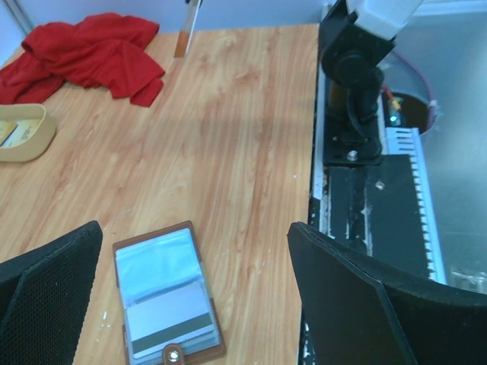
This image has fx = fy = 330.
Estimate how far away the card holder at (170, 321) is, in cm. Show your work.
Physical size ~ 9.7 cm
Edges: (123, 310), (209, 288)
Size in pixels = sqrt((209 - 123)**2 + (310 - 288)**2) = 89 px
Depth = focal length * physical size / size in pixels = 330 * 9.7 / 89 = 36.0 cm
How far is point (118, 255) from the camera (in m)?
0.396
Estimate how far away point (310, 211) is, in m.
0.400
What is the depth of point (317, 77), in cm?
54.0
